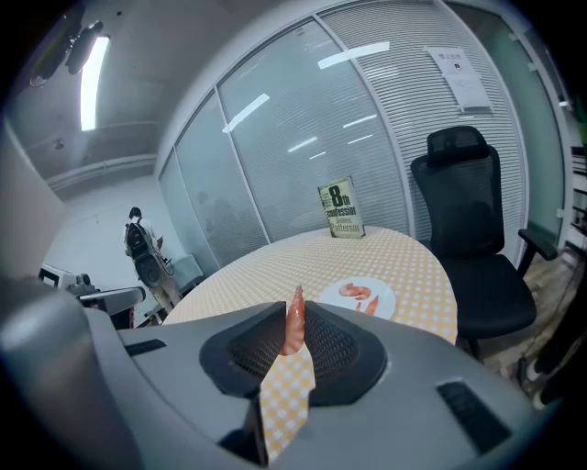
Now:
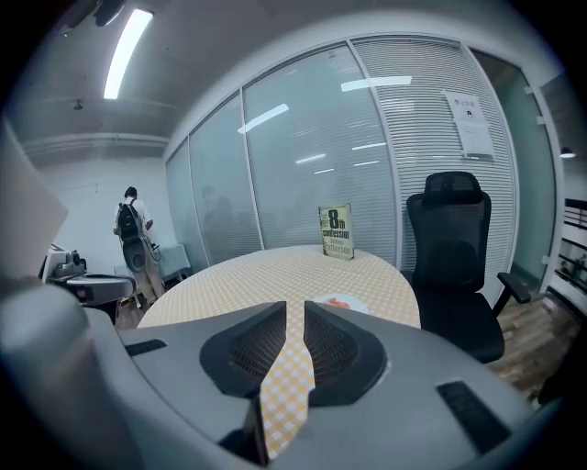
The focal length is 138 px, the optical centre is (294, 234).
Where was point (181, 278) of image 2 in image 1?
[195, 286]
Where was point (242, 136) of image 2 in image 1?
[227, 135]
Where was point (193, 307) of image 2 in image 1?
[203, 316]
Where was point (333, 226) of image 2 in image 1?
[337, 204]
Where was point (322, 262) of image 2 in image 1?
[331, 245]
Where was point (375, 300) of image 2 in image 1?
[398, 278]
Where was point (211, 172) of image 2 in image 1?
[203, 176]
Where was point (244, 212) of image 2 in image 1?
[244, 210]
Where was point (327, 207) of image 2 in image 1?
[327, 185]
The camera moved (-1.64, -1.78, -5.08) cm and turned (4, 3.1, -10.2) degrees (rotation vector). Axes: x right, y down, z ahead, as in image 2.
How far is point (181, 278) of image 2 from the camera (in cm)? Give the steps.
Same point in image 1: (195, 286)
Lens distortion: too large to triangulate
Estimated depth: about 206.9 cm
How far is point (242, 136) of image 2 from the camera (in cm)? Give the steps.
Same point in image 1: (227, 135)
Lens distortion: too large to triangulate
Estimated depth: about 108.6 cm
